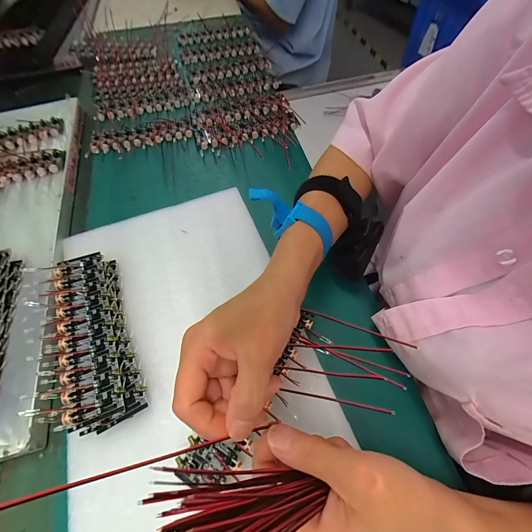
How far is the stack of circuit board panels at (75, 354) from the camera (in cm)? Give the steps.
Edges: (83, 256), (83, 435)
Real size ≈ 16.5 cm
Apparent size = 435 - 256 = 179 px
Focal length ≈ 280 px
Distance from the camera = focal length × real size / apparent size = 280 × 16.5 / 179 = 25.8 cm
